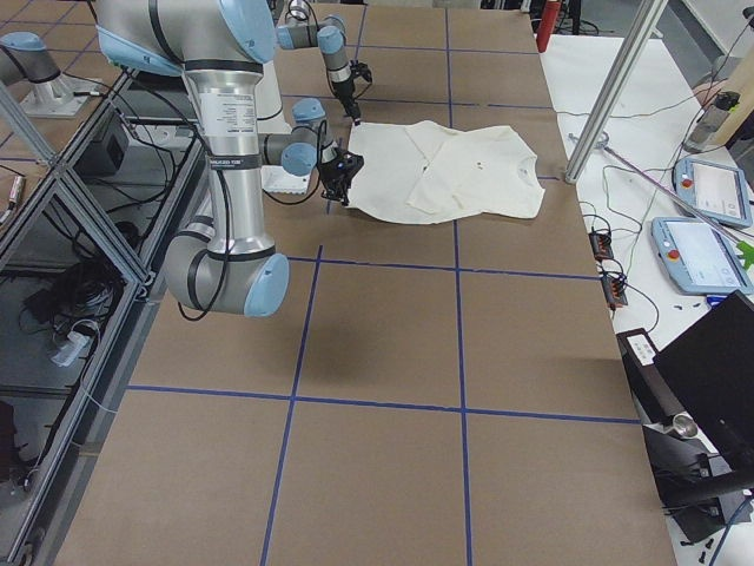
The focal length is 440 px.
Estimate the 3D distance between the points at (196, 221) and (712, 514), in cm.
126.9
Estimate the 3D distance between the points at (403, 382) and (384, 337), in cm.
12.7
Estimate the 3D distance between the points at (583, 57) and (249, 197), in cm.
206.7
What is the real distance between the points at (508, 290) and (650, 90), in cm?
143.8
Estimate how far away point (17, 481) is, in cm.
156.5
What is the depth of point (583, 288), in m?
1.200
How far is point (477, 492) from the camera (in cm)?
91.0
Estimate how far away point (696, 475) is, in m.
0.980
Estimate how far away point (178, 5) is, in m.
0.605
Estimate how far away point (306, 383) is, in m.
1.043
